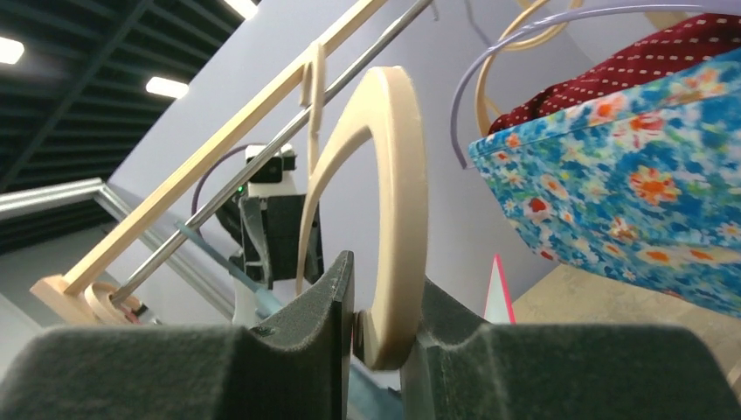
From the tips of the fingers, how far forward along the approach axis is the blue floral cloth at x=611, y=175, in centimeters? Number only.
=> 15.9
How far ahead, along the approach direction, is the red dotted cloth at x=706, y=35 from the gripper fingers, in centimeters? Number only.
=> 19.0
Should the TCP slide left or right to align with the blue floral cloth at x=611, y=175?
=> right
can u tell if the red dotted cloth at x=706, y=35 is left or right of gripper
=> right
